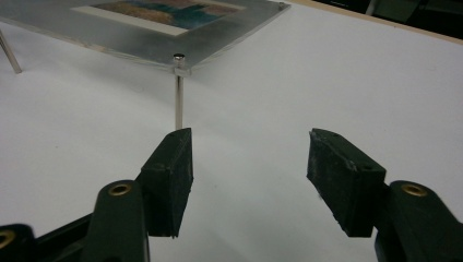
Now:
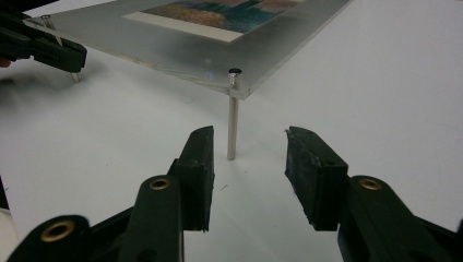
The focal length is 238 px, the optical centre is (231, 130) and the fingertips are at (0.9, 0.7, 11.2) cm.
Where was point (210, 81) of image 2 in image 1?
[157, 62]
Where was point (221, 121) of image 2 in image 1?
[170, 107]
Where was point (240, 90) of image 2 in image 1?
[184, 69]
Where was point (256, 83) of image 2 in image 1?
[197, 65]
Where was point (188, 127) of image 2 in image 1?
[141, 113]
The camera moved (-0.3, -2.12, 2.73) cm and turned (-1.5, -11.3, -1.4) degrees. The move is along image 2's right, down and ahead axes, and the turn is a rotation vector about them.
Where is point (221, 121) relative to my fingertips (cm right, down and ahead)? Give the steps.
Match in image 1: (170, 107)
Lens distortion: small
With the camera's turn undone = (170, 107) rotated by (1.5, 11.3, 1.4) degrees = (219, 101)
Disparity in y = 101 - 121 = -20 px
Pixels from centre = 101 - 130 = -29 px
Depth = (focal length * move down - pixels from centre * move ahead) / disparity = (238 * (-2.12) - (-29) * 2.73) / (-20) = (-504.56 - (-79.17)) / (-20) = -425.39 / (-20) = 21.3 cm
Right of the camera = (x - centre x) * depth / focal length = (221 - 231) * 21.3 / 238 = -0.9 cm
Down from the camera = (y - centre y) * depth / focal length = (121 - 130) * 21.3 / 238 = -0.8 cm
Offset = (right, down, depth) - fingertips = (-0.9, -0.8, 21.3) - (0.9, 0.7, 11.2) = (-1.8, -1.5, 10.1) cm
Between the fingers? no
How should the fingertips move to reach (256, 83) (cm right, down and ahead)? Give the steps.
Match in image 1: (197, 65)
Lens distortion: small
With the camera's turn undone = (197, 65) rotated by (1.5, 11.3, 1.4) degrees = (246, 59)
Disparity in y = 59 - 83 = -24 px
Pixels from centre = 59 - 130 = -71 px
Depth = (focal length * move down - pixels from centre * move ahead) / disparity = (238 * (-2.12) - (-71) * 2.73) / (-24) = (-504.56 - (-193.83)) / (-24) = -310.73 / (-24) = 12.9 cm
Right of the camera = (x - centre x) * depth / focal length = (256 - 231) * 12.9 / 238 = 1.4 cm
Down from the camera = (y - centre y) * depth / focal length = (83 - 130) * 12.9 / 238 = -2.5 cm
Offset = (right, down, depth) - fingertips = (1.4, -2.5, 12.9) - (0.9, 0.7, 11.2) = (0.5, -3.2, 1.7) cm
Between the fingers? no
